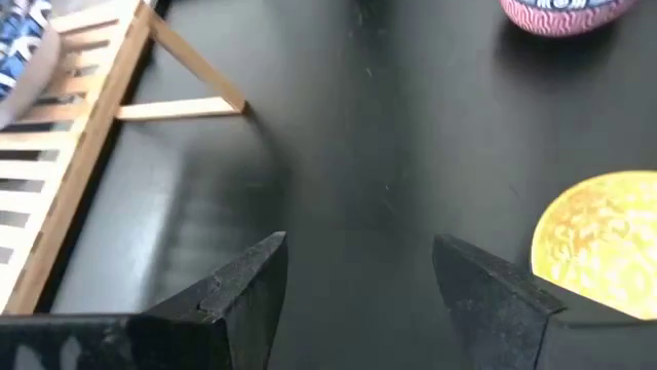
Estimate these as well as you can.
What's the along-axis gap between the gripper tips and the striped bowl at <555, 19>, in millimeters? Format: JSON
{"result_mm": 222}
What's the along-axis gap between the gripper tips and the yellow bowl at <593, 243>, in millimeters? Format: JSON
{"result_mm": 120}
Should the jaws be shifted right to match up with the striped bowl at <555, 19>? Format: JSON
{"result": true}
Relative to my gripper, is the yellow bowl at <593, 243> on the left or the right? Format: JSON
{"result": "right"}
